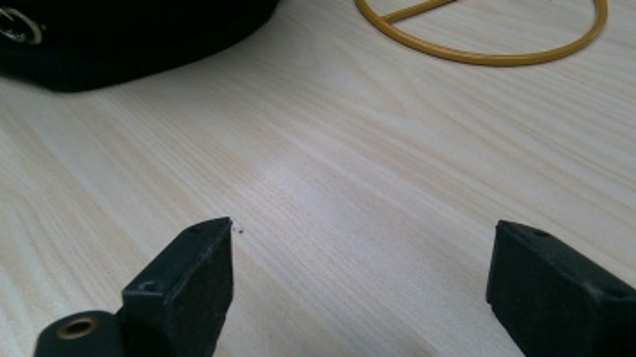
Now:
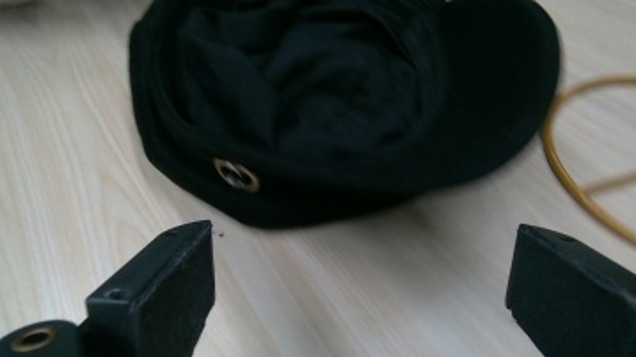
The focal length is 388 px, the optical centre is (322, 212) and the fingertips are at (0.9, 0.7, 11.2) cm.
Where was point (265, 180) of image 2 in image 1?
[46, 26]
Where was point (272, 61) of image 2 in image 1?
out of view
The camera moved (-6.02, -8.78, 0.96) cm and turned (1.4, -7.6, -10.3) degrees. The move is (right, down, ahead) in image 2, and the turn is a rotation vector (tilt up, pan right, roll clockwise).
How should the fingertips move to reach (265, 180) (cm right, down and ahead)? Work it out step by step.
In image 1: (46, 26)
Lens distortion: small
With the camera's turn undone = (46, 26) rotated by (-1.4, 7.6, 10.3) degrees = (152, 13)
Disparity in y = 13 - 180 = -167 px
Pixels from centre = 13 - 212 = -199 px
Depth = (focal length * move down - pixels from centre * move ahead) / disparity = (388 * (-8.78) - (-199) * 0.96) / (-167) = (-3406.64 - (-191.04)) / (-167) = -3215.6 / (-167) = 19.3 cm
Right of the camera = (x - centre x) * depth / focal length = (265 - 322) * 19.3 / 388 = -2.8 cm
Down from the camera = (y - centre y) * depth / focal length = (180 - 212) * 19.3 / 388 = -1.6 cm
Offset = (right, down, depth) - fingertips = (-2.8, -1.6, 19.3) - (0.9, 0.7, 11.2) = (-3.7, -2.3, 8.1) cm
Between the fingers? no
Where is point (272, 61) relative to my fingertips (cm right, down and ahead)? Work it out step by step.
In image 1: out of view, so can't triangulate
Depth by eye ≈ 24.2 cm
Right of the camera = (x - centre x) * depth / focal length = (272 - 322) * 24.2 / 388 = -3.1 cm
Down from the camera = (y - centre y) * depth / focal length = (61 - 212) * 24.2 / 388 = -9.4 cm
Offset = (right, down, depth) - fingertips = (-3.1, -9.4, 24.2) - (0.9, 0.7, 11.2) = (-4.0, -10.1, 13.0) cm
Between the fingers? no
